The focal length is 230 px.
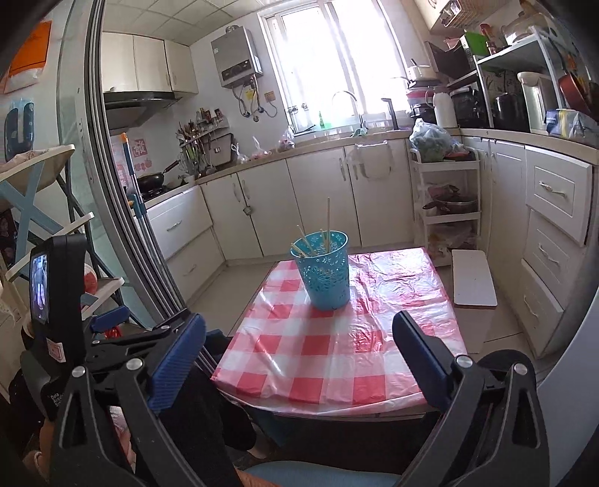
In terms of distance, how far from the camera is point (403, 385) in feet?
0.987

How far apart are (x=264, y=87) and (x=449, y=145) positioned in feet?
5.023

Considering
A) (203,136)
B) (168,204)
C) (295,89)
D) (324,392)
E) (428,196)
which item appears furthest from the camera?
(203,136)

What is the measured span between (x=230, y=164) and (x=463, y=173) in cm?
178.7

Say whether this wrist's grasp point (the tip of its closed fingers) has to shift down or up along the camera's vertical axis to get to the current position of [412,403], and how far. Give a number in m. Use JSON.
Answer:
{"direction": "down", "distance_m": 0.202}

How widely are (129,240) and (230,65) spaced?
1777 millimetres

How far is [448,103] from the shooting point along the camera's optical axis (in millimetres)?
943

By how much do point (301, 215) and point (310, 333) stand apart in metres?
1.104

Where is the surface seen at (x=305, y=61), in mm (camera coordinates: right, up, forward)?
(50, 1594, 1463)

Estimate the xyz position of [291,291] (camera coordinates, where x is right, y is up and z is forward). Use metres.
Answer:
(-0.021, -0.114, 0.637)

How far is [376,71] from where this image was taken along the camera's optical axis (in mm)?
1365

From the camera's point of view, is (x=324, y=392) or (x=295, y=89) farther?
(x=295, y=89)

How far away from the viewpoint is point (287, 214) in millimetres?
1525

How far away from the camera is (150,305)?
536 millimetres

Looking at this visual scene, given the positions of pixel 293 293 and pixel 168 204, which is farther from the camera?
pixel 168 204

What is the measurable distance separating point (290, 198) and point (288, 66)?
1.250 meters

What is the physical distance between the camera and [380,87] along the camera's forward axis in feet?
4.671

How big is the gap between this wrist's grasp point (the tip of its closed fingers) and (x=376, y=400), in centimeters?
28.7

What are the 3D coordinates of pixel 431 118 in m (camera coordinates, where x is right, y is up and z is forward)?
(0.925, 0.927, 1.219)

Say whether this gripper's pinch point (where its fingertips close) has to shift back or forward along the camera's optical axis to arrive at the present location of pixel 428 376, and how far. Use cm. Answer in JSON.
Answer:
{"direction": "back", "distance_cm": 5.7}

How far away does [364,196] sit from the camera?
1.330 metres

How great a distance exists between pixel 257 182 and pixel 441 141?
113.2 centimetres

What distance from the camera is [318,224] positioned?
1506 millimetres

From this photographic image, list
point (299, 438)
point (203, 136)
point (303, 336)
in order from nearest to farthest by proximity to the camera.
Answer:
point (303, 336), point (299, 438), point (203, 136)

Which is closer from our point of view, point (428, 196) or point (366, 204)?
point (428, 196)

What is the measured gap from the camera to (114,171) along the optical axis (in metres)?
0.428

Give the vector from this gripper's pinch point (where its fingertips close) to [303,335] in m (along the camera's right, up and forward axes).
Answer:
(0.007, -0.148, 0.350)
